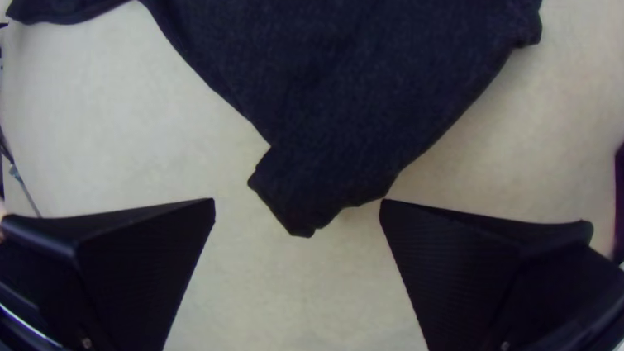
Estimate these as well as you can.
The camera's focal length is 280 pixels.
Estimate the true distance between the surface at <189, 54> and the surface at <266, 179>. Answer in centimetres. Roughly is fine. ~9 centimetres
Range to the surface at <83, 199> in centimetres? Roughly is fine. ~21 centimetres
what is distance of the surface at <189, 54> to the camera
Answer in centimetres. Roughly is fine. ~14 centimetres
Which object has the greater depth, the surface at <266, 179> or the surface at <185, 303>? the surface at <185, 303>
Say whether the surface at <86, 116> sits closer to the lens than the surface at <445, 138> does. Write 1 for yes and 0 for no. 0
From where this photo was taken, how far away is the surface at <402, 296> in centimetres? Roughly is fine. ~17 centimetres
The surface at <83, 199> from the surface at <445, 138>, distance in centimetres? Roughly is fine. ~31 centimetres
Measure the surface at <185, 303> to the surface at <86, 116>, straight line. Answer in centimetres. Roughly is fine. ~18 centimetres
